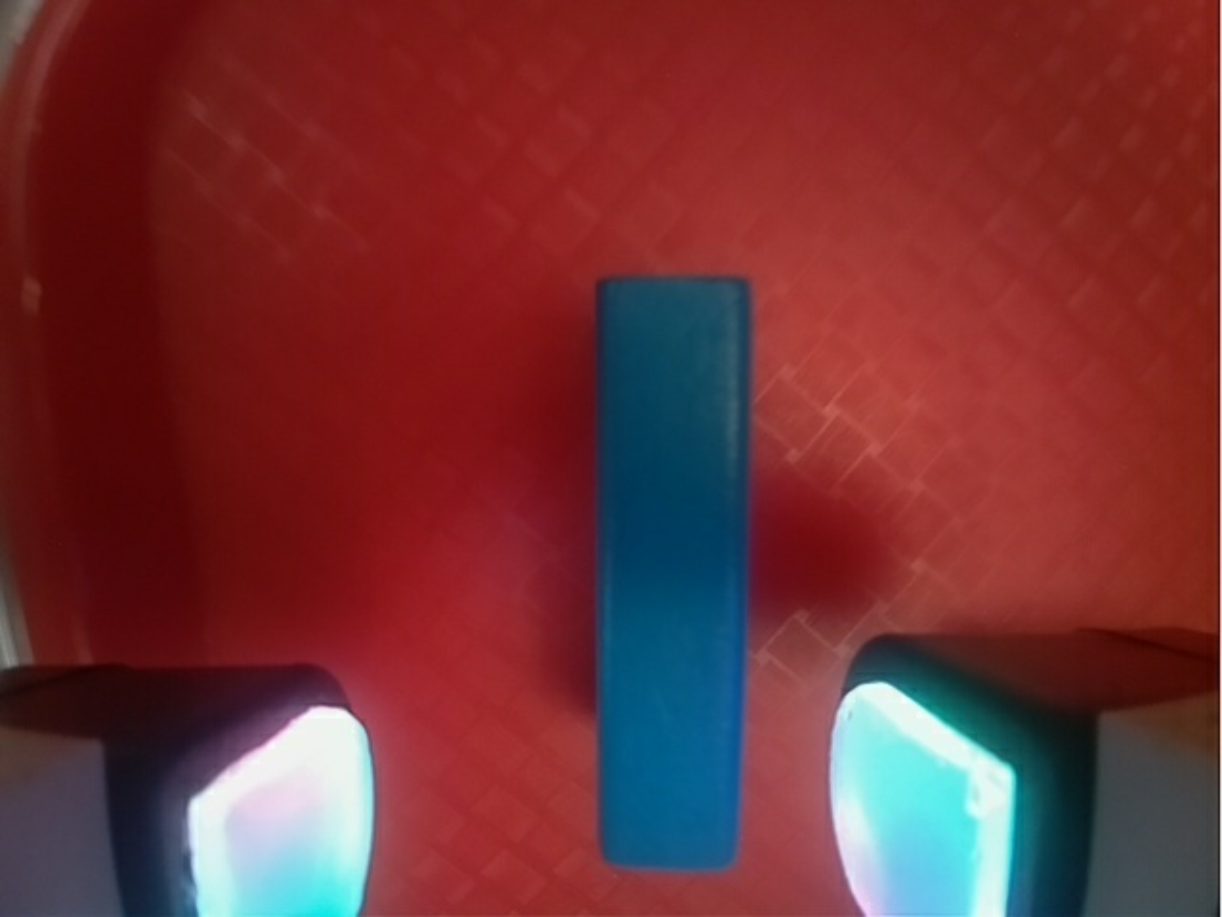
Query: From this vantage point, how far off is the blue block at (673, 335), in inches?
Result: Around 2.9 in
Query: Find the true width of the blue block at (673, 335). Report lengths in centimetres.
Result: Around 1.8 cm
